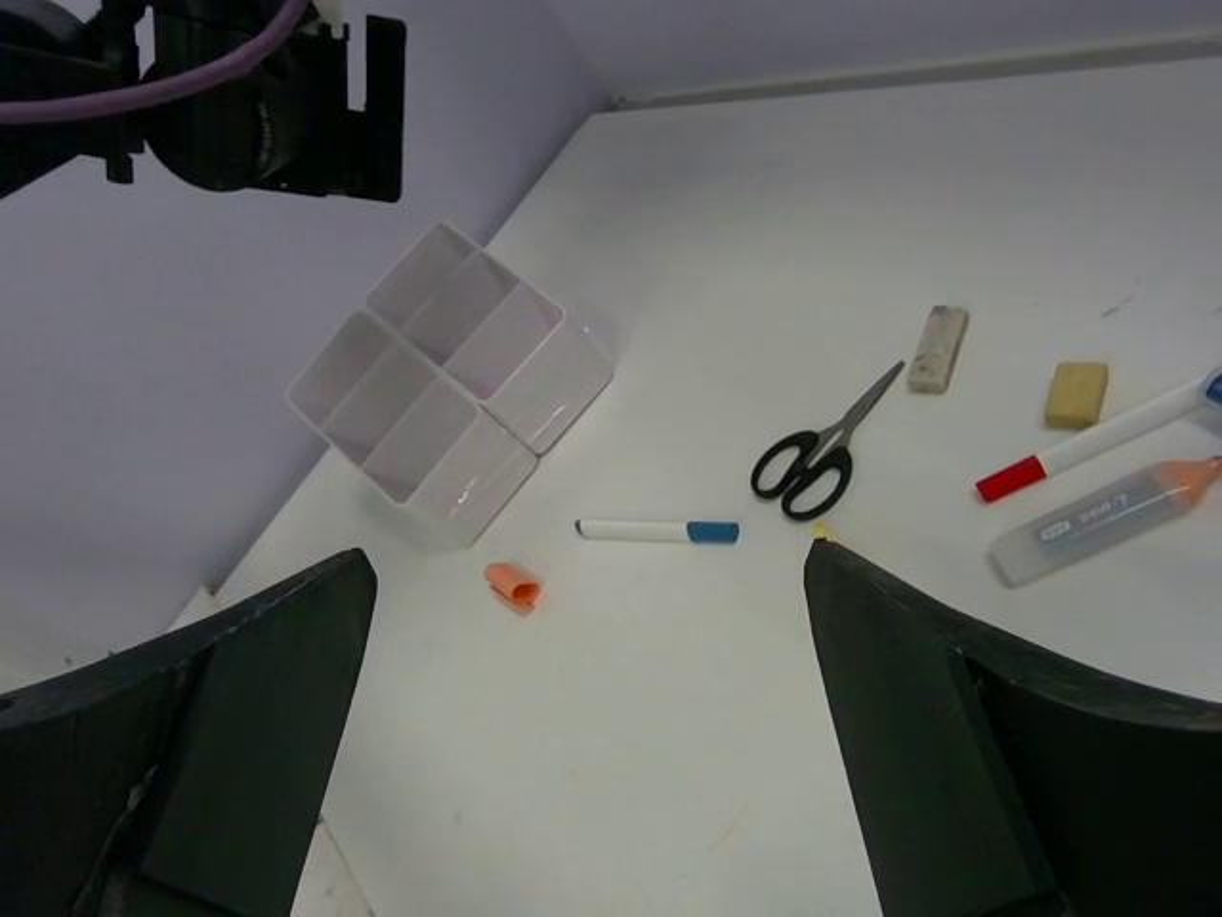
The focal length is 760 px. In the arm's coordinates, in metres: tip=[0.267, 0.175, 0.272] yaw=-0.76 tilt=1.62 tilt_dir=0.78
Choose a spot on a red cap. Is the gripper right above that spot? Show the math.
Red cap: pixel (1024, 472)
Spot straight below the gripper: (927, 864)
Error right in the picture ~ 0.095 m
Error up in the picture ~ 0.152 m
Picture right, in the arm's axes = (cos(yaw), sin(yaw)) = (cos(-0.76), sin(-0.76)) = (0.725, -0.689)
Picture up, in the arm's axes = (-sin(yaw), cos(yaw)) = (0.689, 0.725)
Move = error right * picture right + error up * picture up = 0.095 * (0.725, -0.689) + 0.152 * (0.689, 0.725) = (0.174, 0.045) m
New position = tip + move = (0.267, 0.175) + (0.174, 0.045) = (0.441, 0.220) m
Distance to move = sqrt(0.174**2 + 0.045**2) = 0.180 m
Lined up (within 0.02 m)? 0.180 >= 0.02, so no
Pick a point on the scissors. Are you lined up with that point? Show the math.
Scissors: pixel (825, 453)
Spot straight below the gripper: (927, 864)
Error right in the picture ~ 0.006 m (as if seen from straight overhead; perspective puts the point's pixel left of the landing spot)
Error up in the picture ~ 0.213 m
Picture right, in the arm's axes = (cos(yaw), sin(yaw)) = (cos(-0.76), sin(-0.76)) = (0.725, -0.689)
Picture up, in the arm's axes = (-sin(yaw), cos(yaw)) = (0.689, 0.725)
Move = error right * picture right + error up * picture up = 0.006 * (0.725, -0.689) + 0.213 * (0.689, 0.725) = (0.151, 0.150) m
New position = tip + move = (0.267, 0.175) + (0.151, 0.150) = (0.418, 0.325) m
Distance to move = sqrt(0.151**2 + 0.150**2) = 0.213 m
Lined up (within 0.02 m)? 0.213 >= 0.02, so no
